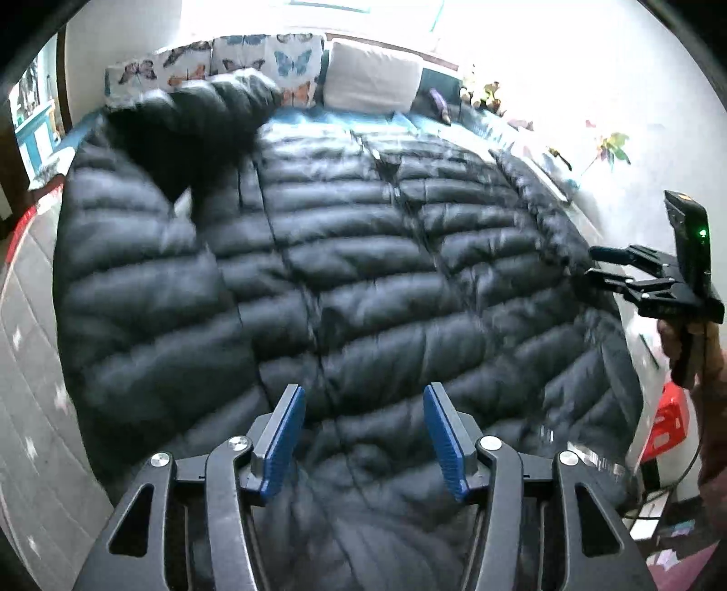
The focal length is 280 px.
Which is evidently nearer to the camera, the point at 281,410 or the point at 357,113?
the point at 281,410

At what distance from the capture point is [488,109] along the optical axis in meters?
1.480

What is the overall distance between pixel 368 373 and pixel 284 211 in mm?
187

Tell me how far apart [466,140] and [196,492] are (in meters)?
1.822

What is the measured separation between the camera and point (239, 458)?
0.065m

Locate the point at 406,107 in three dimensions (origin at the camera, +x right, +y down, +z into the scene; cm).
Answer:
(29.4, -129.1, 140.6)

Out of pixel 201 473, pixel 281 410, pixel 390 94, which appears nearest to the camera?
pixel 201 473

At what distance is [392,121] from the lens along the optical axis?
1.284 m

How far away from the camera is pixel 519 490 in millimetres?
50

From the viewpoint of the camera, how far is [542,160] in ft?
3.938

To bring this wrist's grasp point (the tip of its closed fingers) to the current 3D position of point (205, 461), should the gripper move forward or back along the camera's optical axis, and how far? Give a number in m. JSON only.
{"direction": "back", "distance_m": 0.067}

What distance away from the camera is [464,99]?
62.01 inches

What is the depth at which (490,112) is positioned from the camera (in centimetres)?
146.8

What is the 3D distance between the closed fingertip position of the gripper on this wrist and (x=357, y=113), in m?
1.589

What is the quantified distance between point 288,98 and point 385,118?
54.3 cm

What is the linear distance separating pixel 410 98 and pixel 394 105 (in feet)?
0.464

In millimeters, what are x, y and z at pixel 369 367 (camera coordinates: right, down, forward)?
(7, 42, 207)

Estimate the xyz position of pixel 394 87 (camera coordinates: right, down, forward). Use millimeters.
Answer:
(208, -1355, 1283)

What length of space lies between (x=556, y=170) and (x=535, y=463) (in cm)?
173.2

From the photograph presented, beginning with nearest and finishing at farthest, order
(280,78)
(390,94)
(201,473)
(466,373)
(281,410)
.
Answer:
(201,473), (281,410), (466,373), (280,78), (390,94)

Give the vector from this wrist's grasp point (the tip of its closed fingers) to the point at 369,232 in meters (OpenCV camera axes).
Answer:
(0.010, -0.116, 0.153)

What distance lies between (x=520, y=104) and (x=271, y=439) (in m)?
2.356

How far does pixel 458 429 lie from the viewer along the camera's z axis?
7.9cm

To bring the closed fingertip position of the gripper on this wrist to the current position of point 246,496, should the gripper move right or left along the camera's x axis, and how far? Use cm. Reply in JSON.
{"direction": "left", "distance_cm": 3.0}

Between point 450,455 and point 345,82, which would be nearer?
point 450,455

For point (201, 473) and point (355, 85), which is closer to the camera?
point (201, 473)

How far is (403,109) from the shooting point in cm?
140.5
